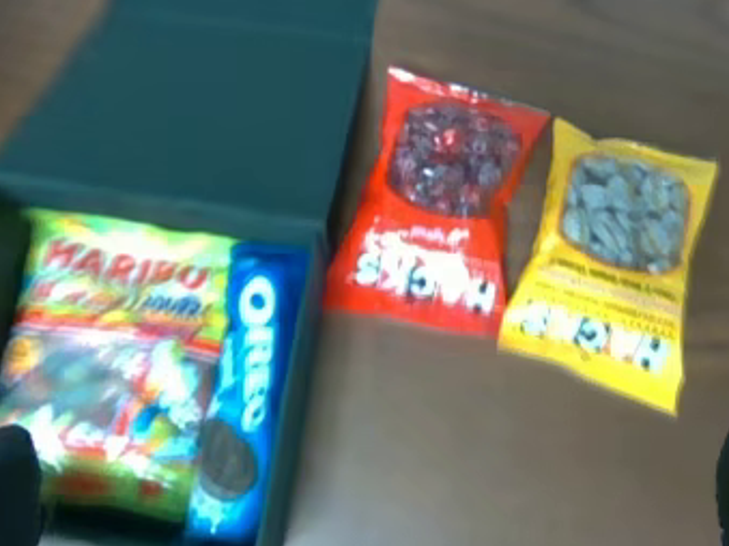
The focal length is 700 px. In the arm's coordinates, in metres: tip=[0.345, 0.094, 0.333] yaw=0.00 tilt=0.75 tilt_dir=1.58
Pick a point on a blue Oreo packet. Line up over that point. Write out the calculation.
Blue Oreo packet: pixel (267, 280)
Spot straight below the gripper: (377, 459)
Offset right in the image ≈ -0.064 m
Offset up in the image ≈ 0.101 m
Image right, in the arm's axes = (cos(yaw), sin(yaw)) = (cos(0.00), sin(0.00)) = (1.000, 0.000)
Image up, in the arm's axes = (-sin(yaw), cos(yaw)) = (0.000, 1.000)
Move = offset right × image right + offset up × image up = -0.064 × (1.000, 0.000) + 0.101 × (0.000, 1.000) = (-0.064, 0.101) m
New position = tip + move = (0.345, 0.094) + (-0.064, 0.101) = (0.281, 0.195) m
Length of the move = √((-0.064)² + 0.101²) = 0.120 m
Lined up before the move (within 0.02 m)? 0.120 ≥ 0.02, so no
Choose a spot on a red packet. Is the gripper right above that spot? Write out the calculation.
Red packet: pixel (413, 271)
Spot straight below the gripper: (377, 459)
Offset right in the image ≈ 0.023 m
Offset up in the image ≈ 0.112 m
Image right, in the arm's axes = (cos(yaw), sin(yaw)) = (cos(0.00), sin(0.00)) = (1.000, 0.000)
Image up, in the arm's axes = (-sin(yaw), cos(yaw)) = (0.000, 1.000)
Move = offset right × image right + offset up × image up = 0.023 × (1.000, 0.000) + 0.112 × (0.000, 1.000) = (0.023, 0.112) m
New position = tip + move = (0.345, 0.094) + (0.023, 0.112) = (0.368, 0.206) m
Length of the move = √(0.023² + 0.112²) = 0.114 m
Lined up (within 0.02 m)? 0.114 ≥ 0.02, so no
